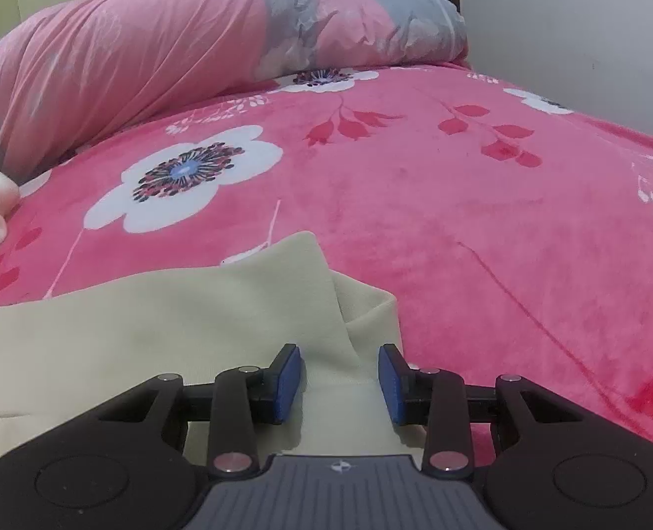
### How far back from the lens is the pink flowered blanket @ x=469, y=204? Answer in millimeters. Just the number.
268

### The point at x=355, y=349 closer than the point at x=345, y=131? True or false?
True.

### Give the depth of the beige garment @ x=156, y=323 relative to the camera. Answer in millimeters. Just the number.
151

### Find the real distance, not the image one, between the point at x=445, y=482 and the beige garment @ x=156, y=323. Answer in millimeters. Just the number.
138

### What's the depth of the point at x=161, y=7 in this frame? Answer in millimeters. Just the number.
490

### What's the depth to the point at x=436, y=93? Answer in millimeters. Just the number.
541

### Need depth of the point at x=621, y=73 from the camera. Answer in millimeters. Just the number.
803

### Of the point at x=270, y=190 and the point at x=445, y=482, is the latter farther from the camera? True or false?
False.

